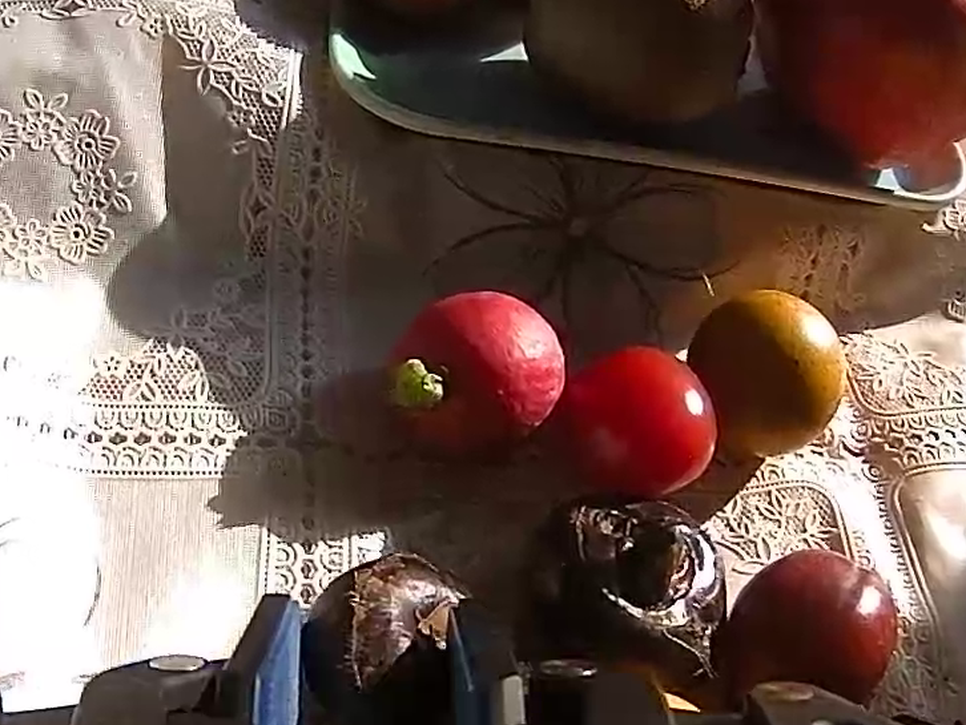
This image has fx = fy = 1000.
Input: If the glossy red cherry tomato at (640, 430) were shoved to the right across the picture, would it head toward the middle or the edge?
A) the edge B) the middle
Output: A) the edge
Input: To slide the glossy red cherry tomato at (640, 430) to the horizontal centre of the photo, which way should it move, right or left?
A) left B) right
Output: A) left
